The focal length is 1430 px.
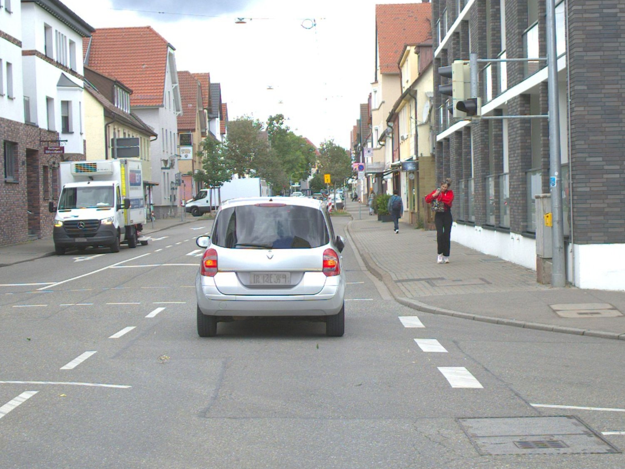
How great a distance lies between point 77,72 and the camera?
61158mm

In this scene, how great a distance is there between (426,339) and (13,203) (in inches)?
1332

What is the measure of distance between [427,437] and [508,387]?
7.94 feet

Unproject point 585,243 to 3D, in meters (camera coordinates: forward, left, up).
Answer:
(21.48, -4.11, -0.13)

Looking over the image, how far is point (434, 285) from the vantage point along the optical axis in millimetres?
23445

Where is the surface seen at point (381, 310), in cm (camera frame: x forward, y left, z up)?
(1973, -95, -105)

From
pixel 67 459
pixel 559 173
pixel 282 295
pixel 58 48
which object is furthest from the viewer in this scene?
pixel 58 48

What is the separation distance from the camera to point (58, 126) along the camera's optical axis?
5647cm

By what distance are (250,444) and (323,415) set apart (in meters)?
1.15

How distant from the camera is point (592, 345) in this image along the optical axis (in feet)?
51.1

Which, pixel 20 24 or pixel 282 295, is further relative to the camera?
pixel 20 24

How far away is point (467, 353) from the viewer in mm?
14369

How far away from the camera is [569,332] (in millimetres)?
16823

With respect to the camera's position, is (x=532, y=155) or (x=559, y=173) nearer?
(x=559, y=173)

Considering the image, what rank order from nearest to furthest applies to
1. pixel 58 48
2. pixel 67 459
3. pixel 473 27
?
1. pixel 67 459
2. pixel 473 27
3. pixel 58 48

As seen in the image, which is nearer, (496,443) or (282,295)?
(496,443)

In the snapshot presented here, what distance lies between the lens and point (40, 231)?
171 ft

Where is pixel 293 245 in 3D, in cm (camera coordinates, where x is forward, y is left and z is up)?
(1503, 20, -11)

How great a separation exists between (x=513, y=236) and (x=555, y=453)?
22.7 m

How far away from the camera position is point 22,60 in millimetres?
49623

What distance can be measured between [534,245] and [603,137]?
7010 millimetres

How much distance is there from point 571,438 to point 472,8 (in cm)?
3115

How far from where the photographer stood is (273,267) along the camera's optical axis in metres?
15.0
